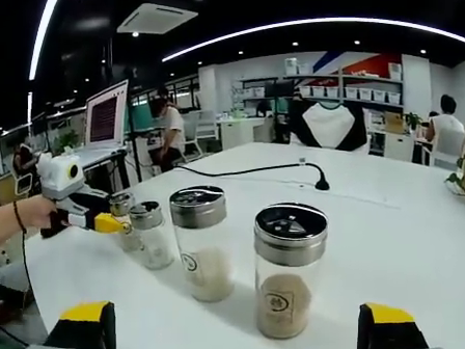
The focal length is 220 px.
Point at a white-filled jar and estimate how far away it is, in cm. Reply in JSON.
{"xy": [198, 208], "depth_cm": 18.6}
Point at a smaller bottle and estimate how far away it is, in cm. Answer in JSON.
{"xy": [147, 219], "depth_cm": 25.4}
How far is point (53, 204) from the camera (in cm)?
26.7
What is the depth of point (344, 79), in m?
3.83
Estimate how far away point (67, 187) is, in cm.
27.9
